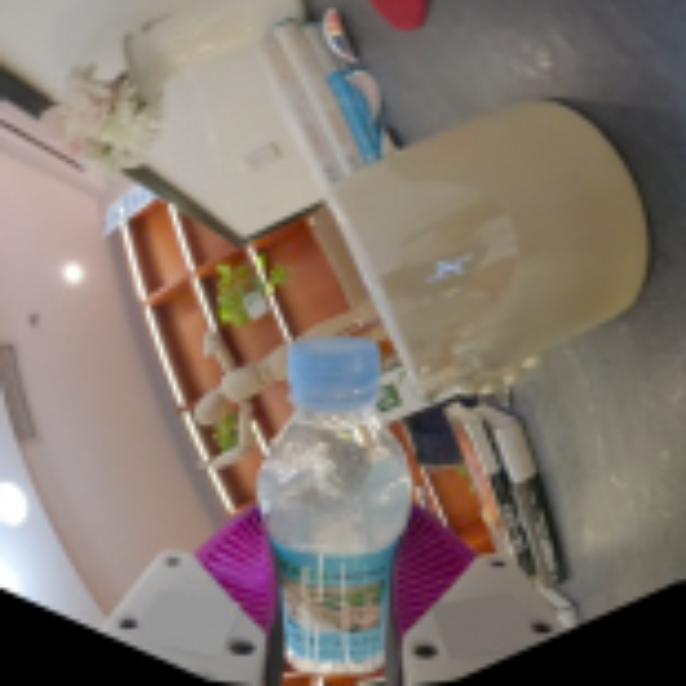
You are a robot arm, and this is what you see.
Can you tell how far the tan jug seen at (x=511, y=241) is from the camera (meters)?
0.089m or so.
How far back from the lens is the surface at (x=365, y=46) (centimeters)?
About 25.1cm from the camera.
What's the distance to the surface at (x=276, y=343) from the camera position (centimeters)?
Estimated at 252.4cm.
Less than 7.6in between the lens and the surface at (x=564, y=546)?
No
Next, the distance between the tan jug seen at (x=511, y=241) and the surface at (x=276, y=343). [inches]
Somewhere around 97.7in.
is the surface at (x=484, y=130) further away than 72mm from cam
Yes
